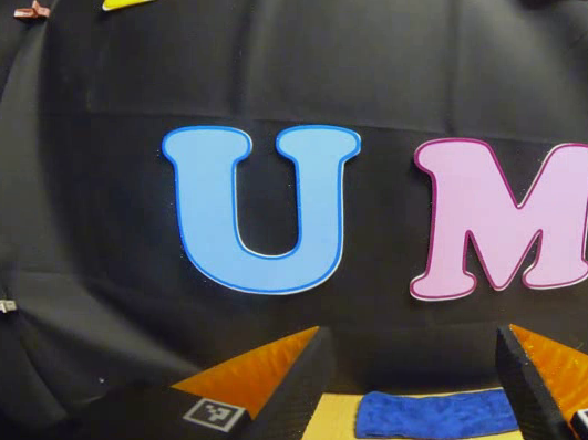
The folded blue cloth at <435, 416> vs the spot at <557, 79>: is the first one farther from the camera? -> yes
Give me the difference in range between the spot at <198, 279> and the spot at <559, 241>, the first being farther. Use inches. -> 5.5
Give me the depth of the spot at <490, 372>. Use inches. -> 22.7
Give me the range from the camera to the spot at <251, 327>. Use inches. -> 24.5
